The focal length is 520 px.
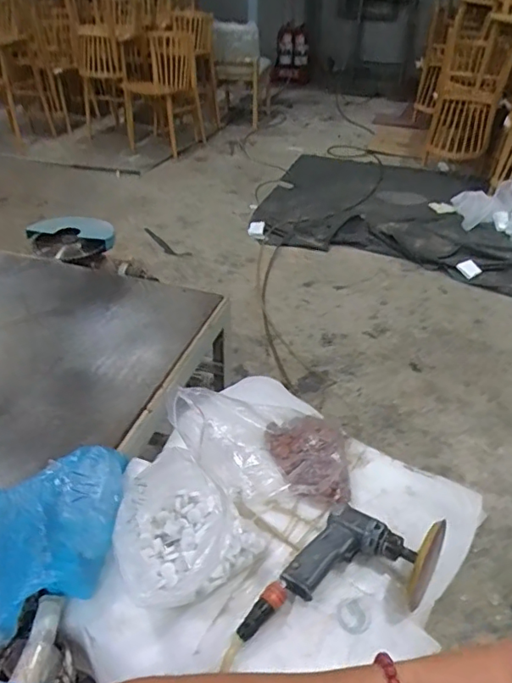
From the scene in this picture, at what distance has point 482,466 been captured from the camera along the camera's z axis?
1.738 metres

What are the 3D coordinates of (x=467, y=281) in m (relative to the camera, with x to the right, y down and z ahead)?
(1.064, -0.301, 2.629)

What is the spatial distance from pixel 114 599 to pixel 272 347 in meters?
1.587

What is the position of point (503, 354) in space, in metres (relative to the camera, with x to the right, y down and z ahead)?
(1.049, 0.056, 2.218)

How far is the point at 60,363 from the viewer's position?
1031 mm

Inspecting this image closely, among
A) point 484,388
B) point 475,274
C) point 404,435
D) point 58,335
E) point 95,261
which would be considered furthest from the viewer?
point 475,274

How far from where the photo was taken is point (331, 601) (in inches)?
26.33

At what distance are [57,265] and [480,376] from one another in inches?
65.07

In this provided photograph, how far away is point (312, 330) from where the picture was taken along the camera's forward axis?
91.67 inches

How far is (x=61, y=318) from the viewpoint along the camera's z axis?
112.5 centimetres

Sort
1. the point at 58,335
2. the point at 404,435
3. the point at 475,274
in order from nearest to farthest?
the point at 58,335 → the point at 404,435 → the point at 475,274

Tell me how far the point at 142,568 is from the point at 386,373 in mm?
1565

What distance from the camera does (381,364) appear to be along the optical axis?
2.107 meters

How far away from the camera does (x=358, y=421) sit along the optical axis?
6.207ft

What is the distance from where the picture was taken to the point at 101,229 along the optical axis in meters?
1.385

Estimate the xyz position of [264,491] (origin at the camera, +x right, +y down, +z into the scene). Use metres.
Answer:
(0.012, 0.226, 0.786)

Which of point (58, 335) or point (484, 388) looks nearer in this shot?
point (58, 335)

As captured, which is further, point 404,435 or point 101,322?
point 404,435

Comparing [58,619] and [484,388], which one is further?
[484,388]

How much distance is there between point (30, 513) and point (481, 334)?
2.116 meters

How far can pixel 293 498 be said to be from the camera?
0.780 metres

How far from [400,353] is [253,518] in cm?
155.4

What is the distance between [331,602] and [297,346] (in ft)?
5.421
